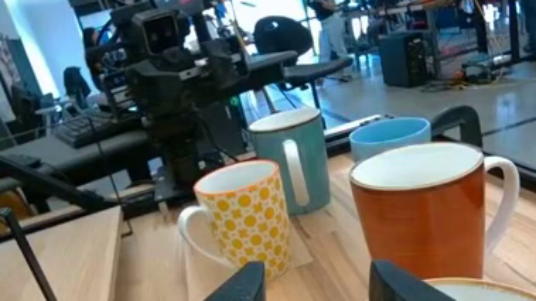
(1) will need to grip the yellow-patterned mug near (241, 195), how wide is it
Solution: 0.104m
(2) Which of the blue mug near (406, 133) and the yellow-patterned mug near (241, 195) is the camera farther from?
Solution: the blue mug
